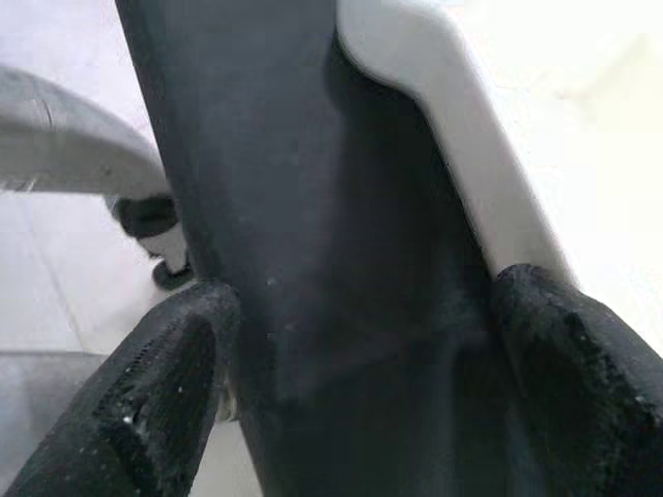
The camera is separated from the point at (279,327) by 0.135 m.
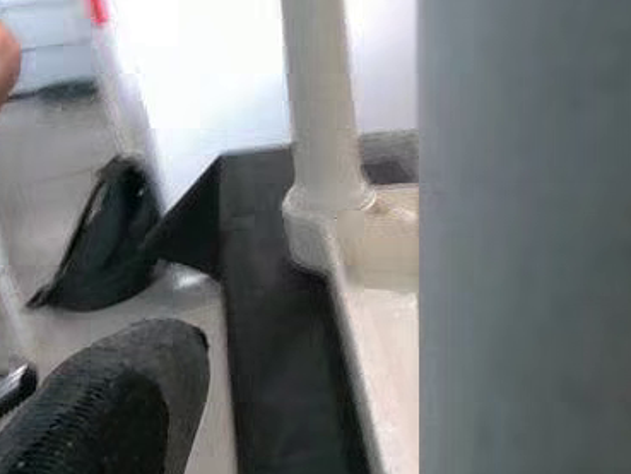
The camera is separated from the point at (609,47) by 0.040 m.
